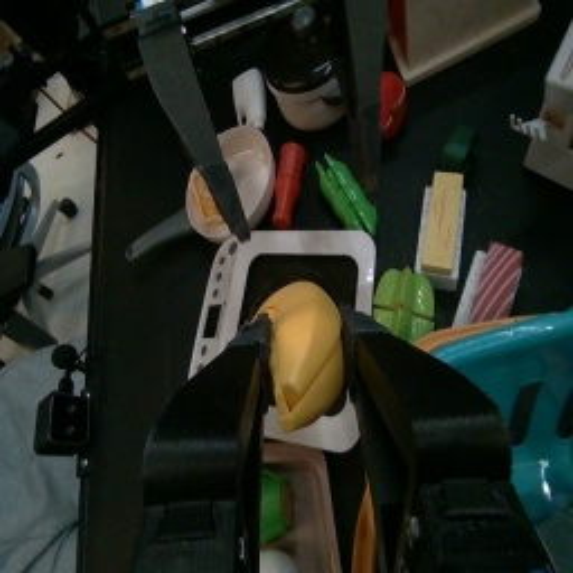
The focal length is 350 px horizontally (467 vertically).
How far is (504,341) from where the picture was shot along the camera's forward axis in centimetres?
16.8

